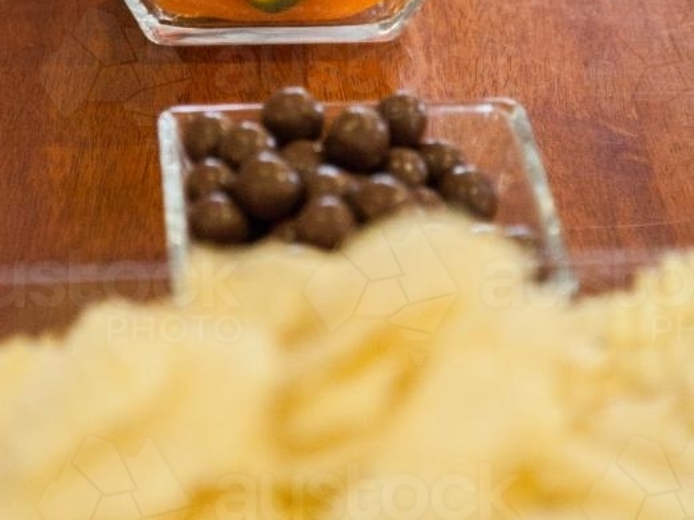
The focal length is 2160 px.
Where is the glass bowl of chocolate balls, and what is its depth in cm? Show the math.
Pixel: (352, 170)
Edges: (162, 170), (547, 177)
Size in the image = √((547 − 162)² + (177 − 170)²) = 385 px
Physical size ≈ 11.5 cm
Distance = focal length × physical size / size in the image = 2160 × 11.5 / 385 = 64.5 cm
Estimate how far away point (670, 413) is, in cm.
56.6
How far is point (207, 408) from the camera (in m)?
0.553
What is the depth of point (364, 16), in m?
0.745
